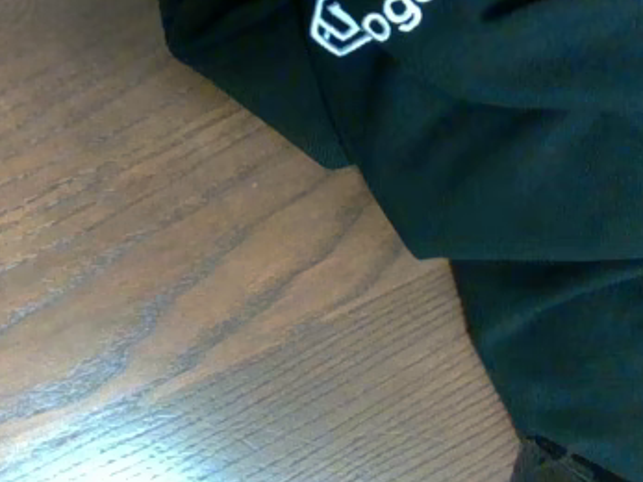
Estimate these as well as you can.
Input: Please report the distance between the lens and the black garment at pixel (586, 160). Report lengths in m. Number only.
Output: 0.230
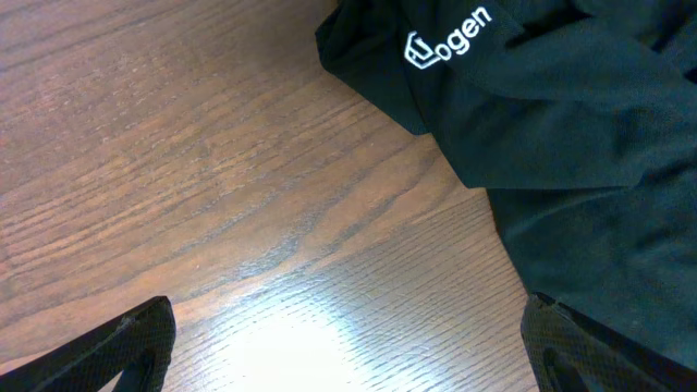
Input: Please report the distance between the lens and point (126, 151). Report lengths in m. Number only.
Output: 0.226
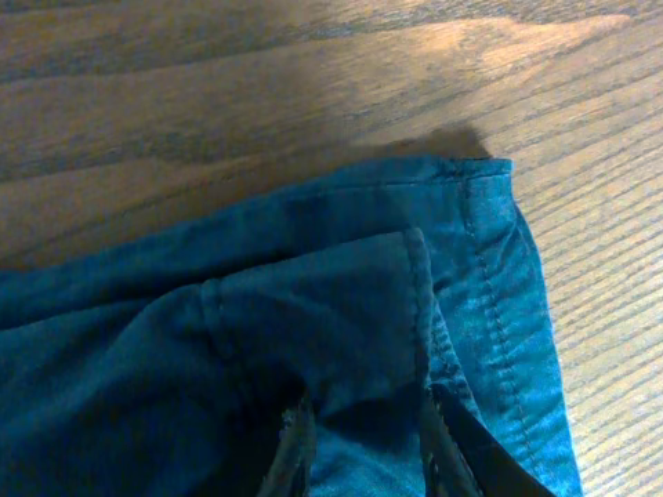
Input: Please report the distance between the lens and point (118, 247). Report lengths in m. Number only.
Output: 0.093
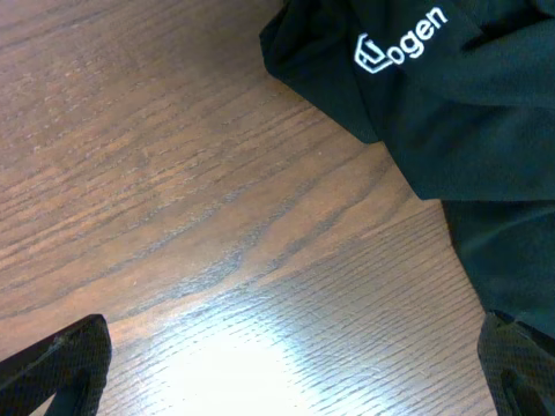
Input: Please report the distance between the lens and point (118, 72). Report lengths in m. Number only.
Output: 0.229
